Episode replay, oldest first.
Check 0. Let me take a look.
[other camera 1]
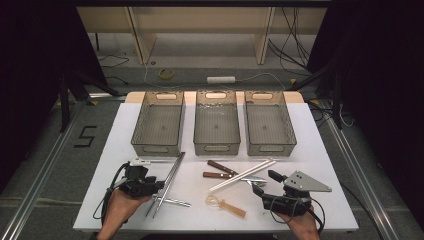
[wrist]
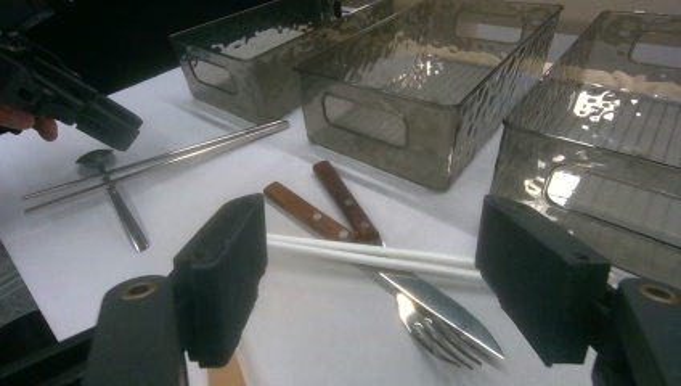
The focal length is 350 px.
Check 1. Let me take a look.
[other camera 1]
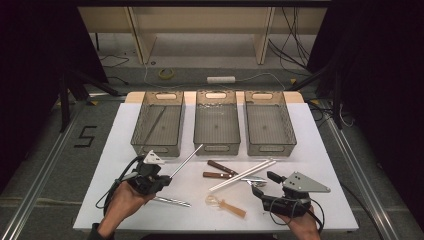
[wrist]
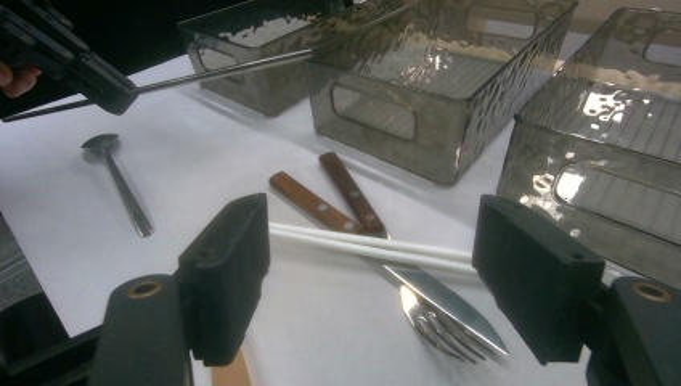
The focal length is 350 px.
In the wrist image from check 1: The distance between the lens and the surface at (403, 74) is forty-three centimetres.
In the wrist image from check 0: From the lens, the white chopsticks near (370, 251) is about twenty-three centimetres away.
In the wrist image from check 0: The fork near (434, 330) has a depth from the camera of nineteen centimetres.
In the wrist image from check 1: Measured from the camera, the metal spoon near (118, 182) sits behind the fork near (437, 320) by twelve centimetres.
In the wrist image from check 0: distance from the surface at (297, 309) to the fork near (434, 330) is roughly eight centimetres
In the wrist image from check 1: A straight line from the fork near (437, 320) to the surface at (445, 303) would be one centimetre long.
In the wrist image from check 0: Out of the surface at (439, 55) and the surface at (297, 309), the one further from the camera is the surface at (439, 55).
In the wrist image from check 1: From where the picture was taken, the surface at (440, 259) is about twenty-two centimetres away.
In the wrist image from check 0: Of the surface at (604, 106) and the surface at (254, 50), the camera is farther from the surface at (254, 50).
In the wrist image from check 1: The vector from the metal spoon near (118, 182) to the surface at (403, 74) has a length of thirty-three centimetres.
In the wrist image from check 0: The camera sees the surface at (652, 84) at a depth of thirty-five centimetres.
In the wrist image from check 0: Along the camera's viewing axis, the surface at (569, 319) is seven centimetres out.
